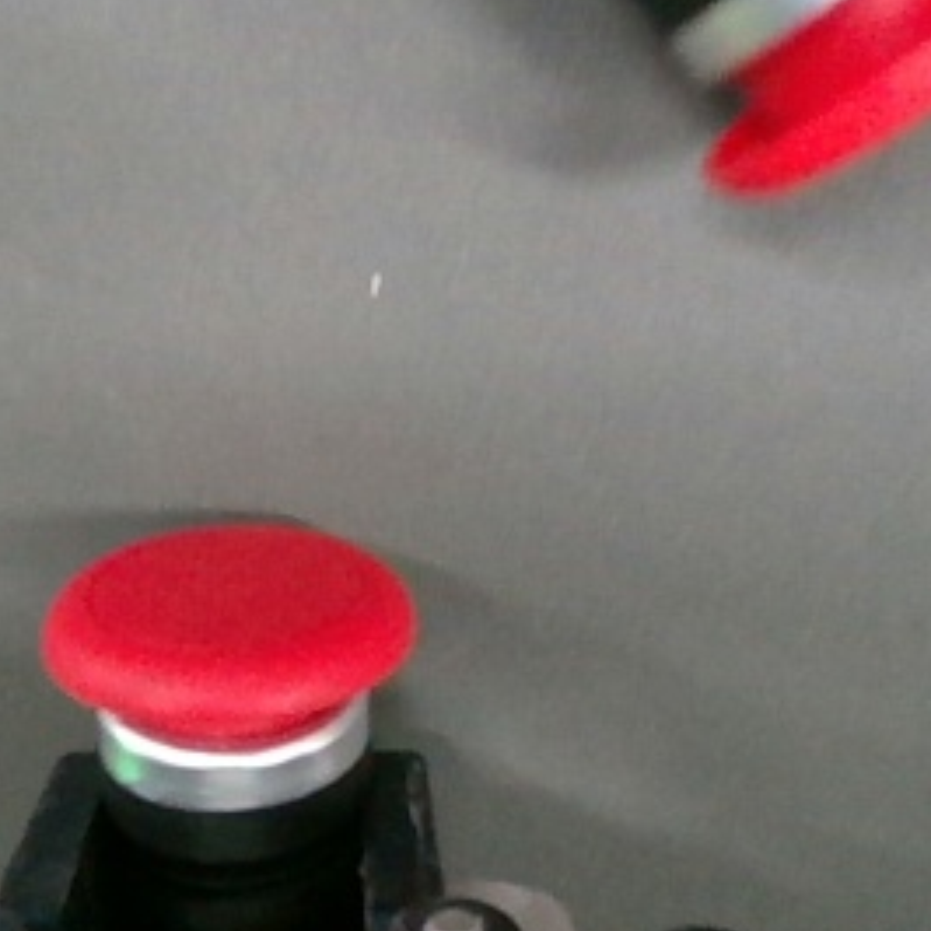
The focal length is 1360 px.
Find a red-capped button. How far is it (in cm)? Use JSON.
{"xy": [215, 635], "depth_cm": 13.7}
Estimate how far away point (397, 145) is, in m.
0.147
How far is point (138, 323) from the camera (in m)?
0.155
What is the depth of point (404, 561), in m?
0.161
